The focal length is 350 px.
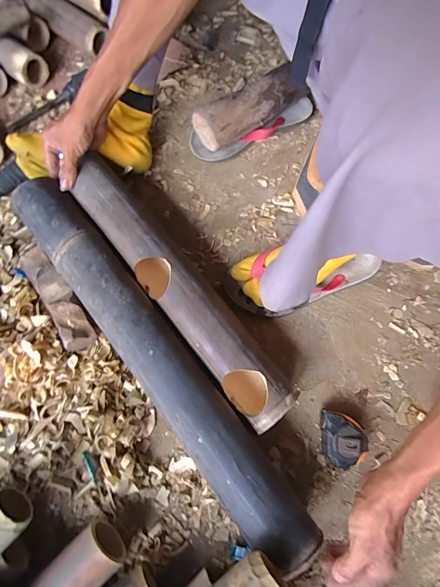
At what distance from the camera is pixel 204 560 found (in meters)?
0.433

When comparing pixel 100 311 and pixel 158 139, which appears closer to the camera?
pixel 100 311

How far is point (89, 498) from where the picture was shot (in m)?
0.449

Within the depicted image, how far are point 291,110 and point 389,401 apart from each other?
509 millimetres

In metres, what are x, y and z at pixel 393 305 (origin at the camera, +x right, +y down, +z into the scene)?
(0.272, 0.020, 0.546)

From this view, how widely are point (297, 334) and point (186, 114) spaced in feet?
1.434

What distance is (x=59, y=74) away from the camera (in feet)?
2.091

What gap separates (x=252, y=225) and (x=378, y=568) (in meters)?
0.464

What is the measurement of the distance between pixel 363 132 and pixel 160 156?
539 mm

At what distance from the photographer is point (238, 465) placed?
15.61 inches

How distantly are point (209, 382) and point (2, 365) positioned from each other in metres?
0.291

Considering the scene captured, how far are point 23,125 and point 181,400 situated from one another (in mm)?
546

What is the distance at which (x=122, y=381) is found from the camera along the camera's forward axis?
1.626 ft

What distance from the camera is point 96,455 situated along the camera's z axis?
1.490 ft

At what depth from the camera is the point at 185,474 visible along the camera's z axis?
460mm

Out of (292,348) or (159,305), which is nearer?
(159,305)

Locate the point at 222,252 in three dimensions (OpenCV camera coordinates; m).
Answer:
(0.003, -0.066, 0.566)

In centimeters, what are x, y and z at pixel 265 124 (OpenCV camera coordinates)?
(7.6, -28.5, 60.1)

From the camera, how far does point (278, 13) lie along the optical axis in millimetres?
408

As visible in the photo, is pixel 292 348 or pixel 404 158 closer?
pixel 404 158

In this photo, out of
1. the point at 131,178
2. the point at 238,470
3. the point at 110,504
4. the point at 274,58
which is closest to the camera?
the point at 238,470

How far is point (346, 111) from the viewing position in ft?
0.441

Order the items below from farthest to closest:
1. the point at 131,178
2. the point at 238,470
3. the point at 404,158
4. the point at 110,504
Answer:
the point at 131,178
the point at 110,504
the point at 238,470
the point at 404,158
